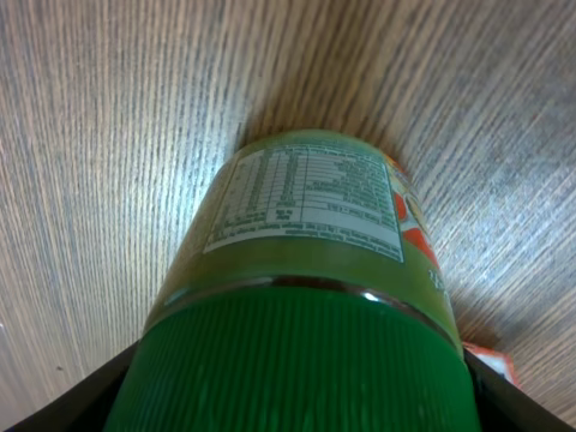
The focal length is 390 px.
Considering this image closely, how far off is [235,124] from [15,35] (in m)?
0.068

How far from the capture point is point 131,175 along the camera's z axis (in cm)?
13.6

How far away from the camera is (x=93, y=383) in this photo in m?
0.070

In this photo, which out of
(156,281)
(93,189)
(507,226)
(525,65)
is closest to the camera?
(525,65)

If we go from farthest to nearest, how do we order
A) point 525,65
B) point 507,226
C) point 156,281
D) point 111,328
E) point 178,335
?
point 111,328
point 156,281
point 507,226
point 525,65
point 178,335

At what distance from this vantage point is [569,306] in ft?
0.439

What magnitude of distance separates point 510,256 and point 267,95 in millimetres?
94

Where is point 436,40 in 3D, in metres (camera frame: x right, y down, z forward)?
(0.036, -0.043, 0.093)

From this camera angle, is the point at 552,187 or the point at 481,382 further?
the point at 552,187

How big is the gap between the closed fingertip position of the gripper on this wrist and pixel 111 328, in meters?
0.138

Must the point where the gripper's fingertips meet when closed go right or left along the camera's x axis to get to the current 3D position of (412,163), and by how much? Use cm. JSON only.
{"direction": "right", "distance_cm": 3.4}

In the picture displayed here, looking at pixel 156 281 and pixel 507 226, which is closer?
pixel 507 226

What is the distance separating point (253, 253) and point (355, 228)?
0.065 ft

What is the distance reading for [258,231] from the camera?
0.236ft

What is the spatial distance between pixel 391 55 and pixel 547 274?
0.091m

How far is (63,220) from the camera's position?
156 mm

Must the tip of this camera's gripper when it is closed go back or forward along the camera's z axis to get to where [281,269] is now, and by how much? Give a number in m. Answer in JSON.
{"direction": "back", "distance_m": 0.031}

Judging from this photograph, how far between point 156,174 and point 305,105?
0.058m

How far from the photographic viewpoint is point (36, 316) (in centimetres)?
20.3

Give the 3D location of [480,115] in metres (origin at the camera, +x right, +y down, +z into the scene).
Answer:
(0.051, -0.027, 0.102)

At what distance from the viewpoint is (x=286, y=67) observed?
10.4 cm

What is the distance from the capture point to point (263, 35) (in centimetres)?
10.1

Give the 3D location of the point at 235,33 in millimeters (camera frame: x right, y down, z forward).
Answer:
(-14, -48, 102)

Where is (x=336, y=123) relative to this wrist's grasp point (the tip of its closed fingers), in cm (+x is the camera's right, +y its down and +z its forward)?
(1.1, -6.1, 1.6)

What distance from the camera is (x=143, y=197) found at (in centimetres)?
14.1

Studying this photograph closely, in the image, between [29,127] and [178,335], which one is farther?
[29,127]

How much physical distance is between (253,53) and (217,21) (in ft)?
0.039
